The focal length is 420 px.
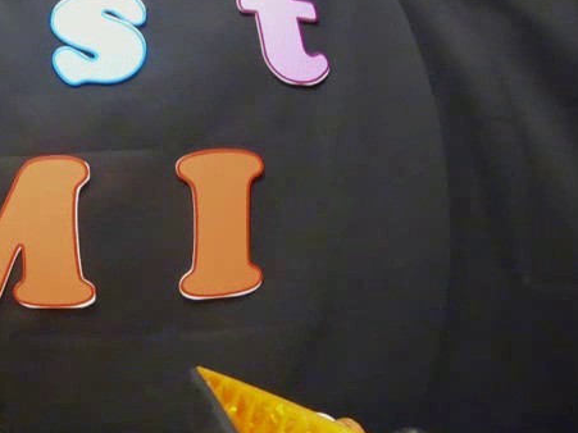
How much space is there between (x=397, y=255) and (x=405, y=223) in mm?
81

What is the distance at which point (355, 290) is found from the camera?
35.00 inches

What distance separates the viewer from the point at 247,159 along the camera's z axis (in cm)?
78.0

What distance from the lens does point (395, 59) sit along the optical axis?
3.174 ft

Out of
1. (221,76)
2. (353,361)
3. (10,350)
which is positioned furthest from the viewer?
(353,361)

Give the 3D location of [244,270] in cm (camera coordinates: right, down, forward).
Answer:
(-8.3, 11.7, 78.1)

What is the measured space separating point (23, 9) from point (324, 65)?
2.166 ft

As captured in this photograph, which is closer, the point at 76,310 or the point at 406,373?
the point at 76,310

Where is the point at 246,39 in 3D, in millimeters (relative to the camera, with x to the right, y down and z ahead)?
(-57, -415, 794)

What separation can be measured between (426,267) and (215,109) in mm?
641

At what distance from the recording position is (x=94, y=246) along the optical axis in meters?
0.662

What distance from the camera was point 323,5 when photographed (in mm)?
891

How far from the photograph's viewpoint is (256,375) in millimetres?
805

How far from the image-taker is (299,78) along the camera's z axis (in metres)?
0.836

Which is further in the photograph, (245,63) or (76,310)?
(245,63)

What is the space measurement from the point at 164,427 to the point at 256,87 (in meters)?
0.808

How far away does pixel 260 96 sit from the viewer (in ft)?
2.621

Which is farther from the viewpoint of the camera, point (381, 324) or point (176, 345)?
point (381, 324)

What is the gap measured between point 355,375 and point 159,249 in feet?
1.899

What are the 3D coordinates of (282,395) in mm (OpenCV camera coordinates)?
(26, 432, 833)

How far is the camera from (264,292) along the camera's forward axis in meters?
0.801

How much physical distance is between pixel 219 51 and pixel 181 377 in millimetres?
738

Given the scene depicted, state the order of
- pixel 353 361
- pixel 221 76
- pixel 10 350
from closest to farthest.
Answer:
pixel 10 350 < pixel 221 76 < pixel 353 361
